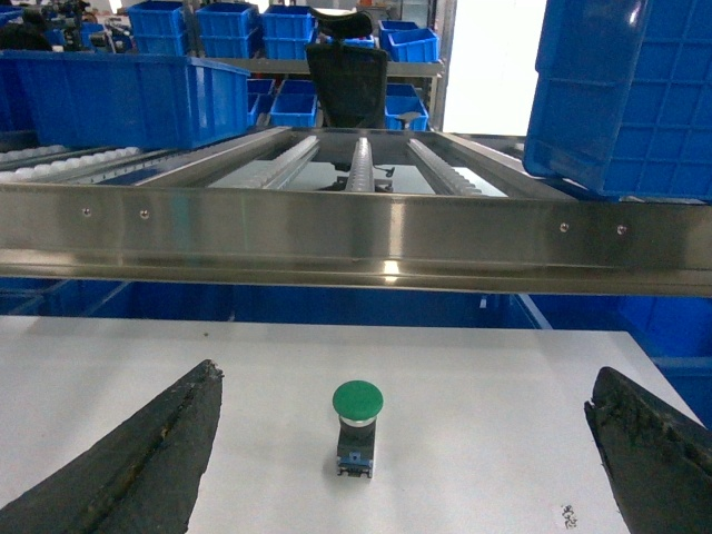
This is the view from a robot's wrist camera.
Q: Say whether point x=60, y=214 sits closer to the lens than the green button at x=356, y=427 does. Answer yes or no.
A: no
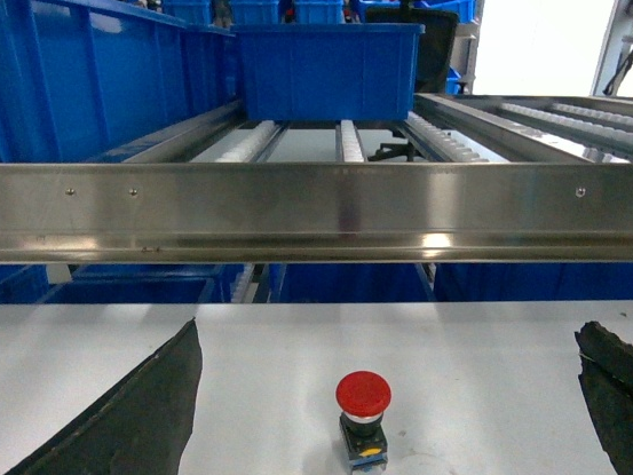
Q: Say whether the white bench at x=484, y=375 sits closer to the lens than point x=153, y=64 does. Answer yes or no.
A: yes
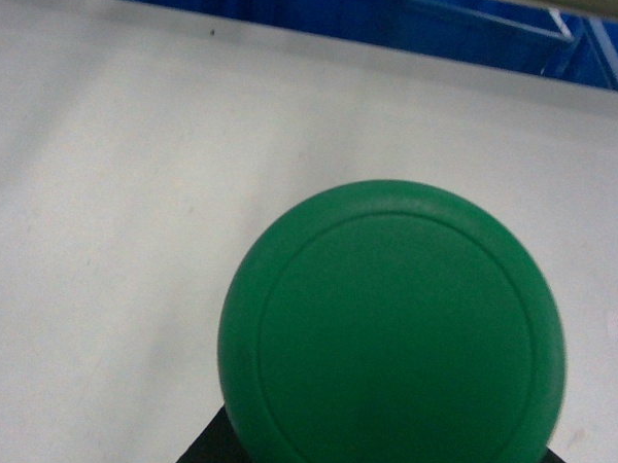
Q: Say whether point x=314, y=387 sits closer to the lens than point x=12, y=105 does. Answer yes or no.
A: yes
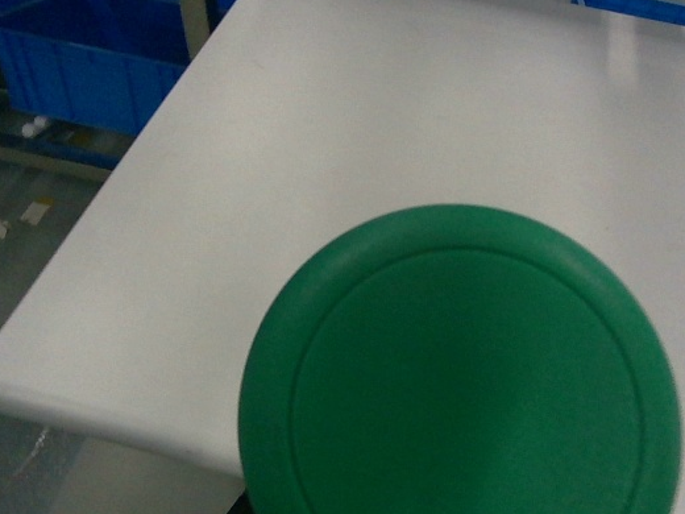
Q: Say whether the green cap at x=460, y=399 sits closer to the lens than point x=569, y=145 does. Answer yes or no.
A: yes
